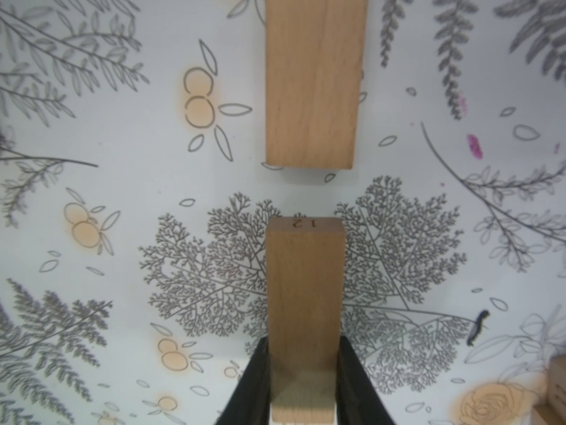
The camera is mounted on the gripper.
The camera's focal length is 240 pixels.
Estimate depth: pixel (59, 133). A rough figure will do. 9 cm
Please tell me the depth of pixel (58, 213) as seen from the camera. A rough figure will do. 9 cm
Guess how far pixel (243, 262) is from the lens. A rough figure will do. 9 cm
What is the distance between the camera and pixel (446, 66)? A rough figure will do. 7 cm
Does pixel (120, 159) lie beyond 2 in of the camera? yes
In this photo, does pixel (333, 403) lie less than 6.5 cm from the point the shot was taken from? no
